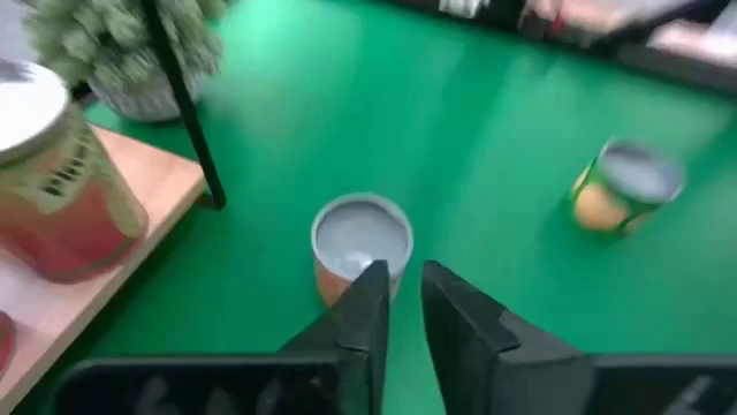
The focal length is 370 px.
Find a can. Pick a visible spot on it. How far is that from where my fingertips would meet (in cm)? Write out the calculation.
Where the fingertips would meet: pixel (406, 276), depth ≈ 11.0 cm
Can: pixel (630, 182), depth ≈ 29.8 cm
Forward = object depth - fingertip depth = 29.8 - 11.0 = 18.8 cm
Right of the fingertips ≈ 19.8 cm
Down from the fingertips ≈ -4.2 cm
Total distance = √(forward² + right² + down²) = √(18.8² + 19.8² + (-4.2)²) = 27.6 cm
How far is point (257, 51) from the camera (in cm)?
44.5
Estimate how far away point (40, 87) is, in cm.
16.7
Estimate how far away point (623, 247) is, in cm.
31.9
